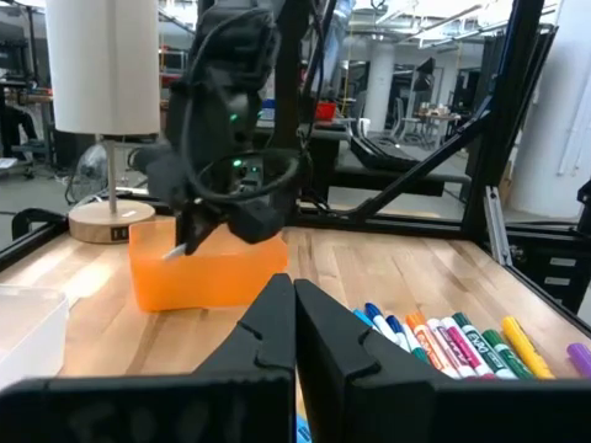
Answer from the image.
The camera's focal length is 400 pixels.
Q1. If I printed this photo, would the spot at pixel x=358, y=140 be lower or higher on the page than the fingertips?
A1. higher

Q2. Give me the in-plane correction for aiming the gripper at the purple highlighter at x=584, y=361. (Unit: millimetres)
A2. 274 to the right, 176 down

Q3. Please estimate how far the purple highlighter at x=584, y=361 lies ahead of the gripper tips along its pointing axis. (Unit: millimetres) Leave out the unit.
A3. 190

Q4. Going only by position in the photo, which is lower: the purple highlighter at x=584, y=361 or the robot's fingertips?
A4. the purple highlighter at x=584, y=361

